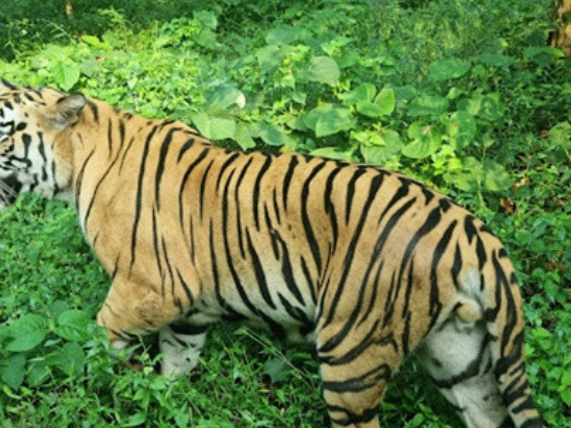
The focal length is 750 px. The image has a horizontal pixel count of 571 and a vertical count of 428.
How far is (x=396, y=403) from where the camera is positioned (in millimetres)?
3414

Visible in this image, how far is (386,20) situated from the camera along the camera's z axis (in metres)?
8.07

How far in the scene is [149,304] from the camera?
3.35 meters

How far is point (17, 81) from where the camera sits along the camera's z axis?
235 inches

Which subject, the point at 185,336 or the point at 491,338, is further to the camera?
the point at 185,336

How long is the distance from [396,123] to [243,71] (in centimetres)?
125

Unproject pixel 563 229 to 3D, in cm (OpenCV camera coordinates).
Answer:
(147, 8, 398)

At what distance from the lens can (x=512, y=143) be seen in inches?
194

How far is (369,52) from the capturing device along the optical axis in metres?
6.30

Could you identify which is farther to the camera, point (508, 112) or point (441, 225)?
point (508, 112)

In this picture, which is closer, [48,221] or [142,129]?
[142,129]

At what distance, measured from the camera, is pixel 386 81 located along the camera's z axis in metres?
5.79

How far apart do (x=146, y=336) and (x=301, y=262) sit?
1.13m

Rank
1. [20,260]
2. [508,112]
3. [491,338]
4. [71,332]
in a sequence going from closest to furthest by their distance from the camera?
1. [491,338]
2. [71,332]
3. [20,260]
4. [508,112]

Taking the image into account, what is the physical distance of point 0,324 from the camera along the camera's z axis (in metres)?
3.75

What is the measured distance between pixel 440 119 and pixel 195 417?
2.45 metres

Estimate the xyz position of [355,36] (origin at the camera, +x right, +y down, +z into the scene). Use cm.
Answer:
(70, -178, 745)

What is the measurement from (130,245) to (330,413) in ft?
3.76

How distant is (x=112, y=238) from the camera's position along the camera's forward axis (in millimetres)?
3417

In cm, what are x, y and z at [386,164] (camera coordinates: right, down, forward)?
(62, -30, 459)

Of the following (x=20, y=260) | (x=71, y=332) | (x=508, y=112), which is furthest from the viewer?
(x=508, y=112)

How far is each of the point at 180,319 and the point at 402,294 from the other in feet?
3.97

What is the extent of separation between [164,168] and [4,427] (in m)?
1.28
